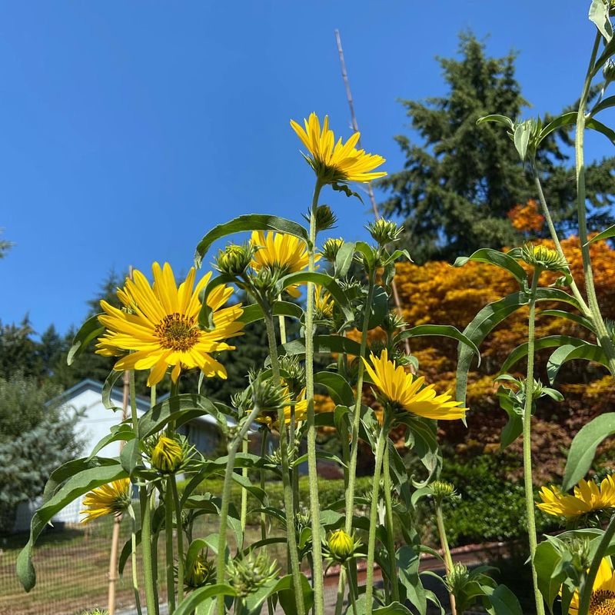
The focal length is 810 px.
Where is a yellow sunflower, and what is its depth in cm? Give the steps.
Pixel: (167, 326)
Edges: (101, 323), (242, 323)
Apparent size = 242 − 101 = 141 px
True size ≈ 10.5 cm
Depth = focal length × true size / apparent size = 810 × 10.5 / 141 = 60.3 cm
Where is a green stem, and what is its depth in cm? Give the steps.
Pixel: (359, 403)
Edges: (347, 532), (370, 271)
Apparent size = √((370 − 347)² + (532 − 271)²) = 262 px
True size ≈ 18.8 cm
Depth = focal length × true size / apparent size = 810 × 18.8 / 262 = 58.1 cm
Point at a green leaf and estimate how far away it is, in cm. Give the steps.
Pixel: (58, 505)
Edges: (16, 566), (116, 462)
Apparent size = √((116 − 16)² + (566 − 462)²) = 144 px
True size ≈ 10.2 cm
Depth = focal length × true size / apparent size = 810 × 10.2 / 144 = 57.4 cm
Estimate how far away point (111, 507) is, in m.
0.637
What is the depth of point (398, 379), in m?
0.588
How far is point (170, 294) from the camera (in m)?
0.611
